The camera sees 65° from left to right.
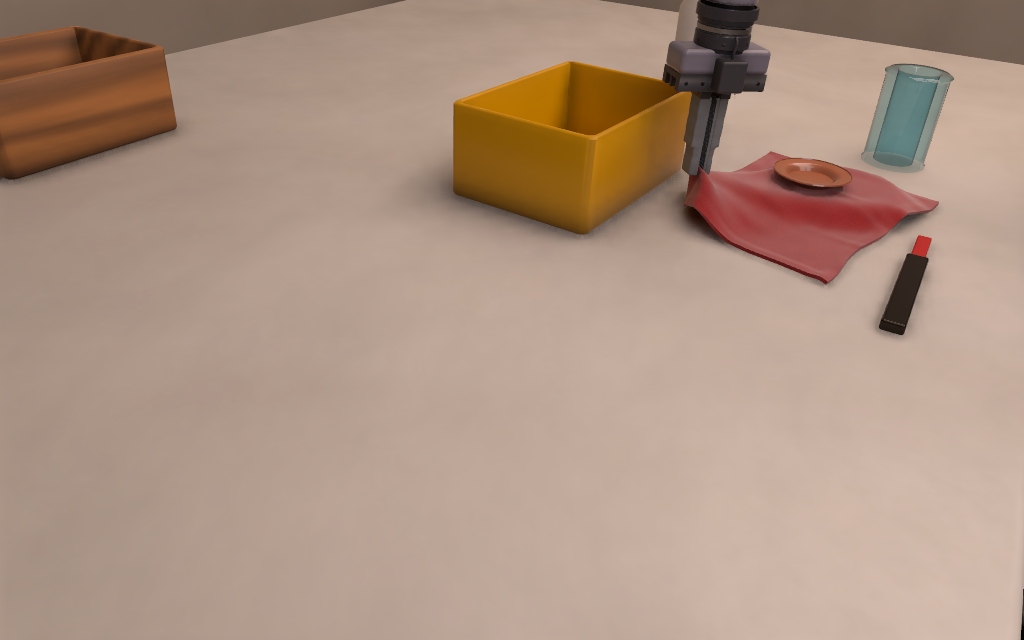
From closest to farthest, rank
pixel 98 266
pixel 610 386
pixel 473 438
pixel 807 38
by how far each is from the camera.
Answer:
pixel 473 438 < pixel 610 386 < pixel 98 266 < pixel 807 38

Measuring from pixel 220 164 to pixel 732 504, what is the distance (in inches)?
32.48

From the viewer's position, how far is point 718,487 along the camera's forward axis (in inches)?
23.57

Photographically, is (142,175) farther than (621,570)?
Yes

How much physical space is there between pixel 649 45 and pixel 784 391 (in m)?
1.293

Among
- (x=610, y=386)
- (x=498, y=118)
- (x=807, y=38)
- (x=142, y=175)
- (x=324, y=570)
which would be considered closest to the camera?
(x=324, y=570)

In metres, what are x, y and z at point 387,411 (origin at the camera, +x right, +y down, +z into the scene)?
(-0.101, 0.074, 0.657)

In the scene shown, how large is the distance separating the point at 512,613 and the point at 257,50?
142.1cm

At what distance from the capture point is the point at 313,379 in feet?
2.261

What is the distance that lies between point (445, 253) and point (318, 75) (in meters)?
0.745

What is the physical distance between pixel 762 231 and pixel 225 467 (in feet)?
2.204

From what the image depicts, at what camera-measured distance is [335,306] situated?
793 mm

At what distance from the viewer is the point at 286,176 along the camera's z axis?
1.067 metres

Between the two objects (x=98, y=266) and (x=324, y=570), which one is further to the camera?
(x=98, y=266)

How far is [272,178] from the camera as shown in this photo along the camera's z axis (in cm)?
105.9

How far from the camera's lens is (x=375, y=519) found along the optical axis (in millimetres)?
556

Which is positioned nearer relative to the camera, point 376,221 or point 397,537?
point 397,537

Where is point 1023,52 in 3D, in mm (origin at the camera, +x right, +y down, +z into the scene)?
(1540, -806, 2438)

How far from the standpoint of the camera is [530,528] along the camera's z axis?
0.555m

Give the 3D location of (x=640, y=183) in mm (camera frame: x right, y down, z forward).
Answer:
(164, -175, 1036)

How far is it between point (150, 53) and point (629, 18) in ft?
4.222

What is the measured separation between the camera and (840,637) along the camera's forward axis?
0.491 m

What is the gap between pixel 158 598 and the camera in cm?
49.3
